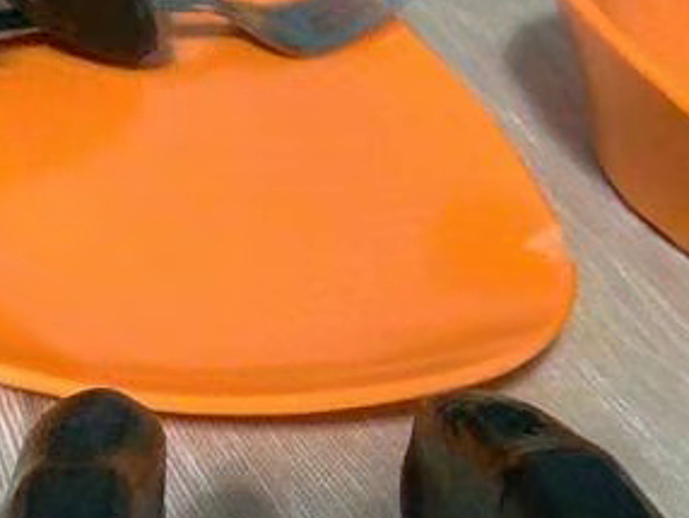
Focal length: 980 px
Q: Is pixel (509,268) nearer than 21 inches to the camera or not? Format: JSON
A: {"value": true}
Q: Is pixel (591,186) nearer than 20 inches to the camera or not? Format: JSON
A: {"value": true}
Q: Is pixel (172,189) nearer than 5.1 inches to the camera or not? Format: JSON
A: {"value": false}
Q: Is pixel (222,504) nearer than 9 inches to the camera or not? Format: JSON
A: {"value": true}
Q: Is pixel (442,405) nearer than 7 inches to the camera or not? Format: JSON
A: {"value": true}
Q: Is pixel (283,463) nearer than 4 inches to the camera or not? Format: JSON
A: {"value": false}
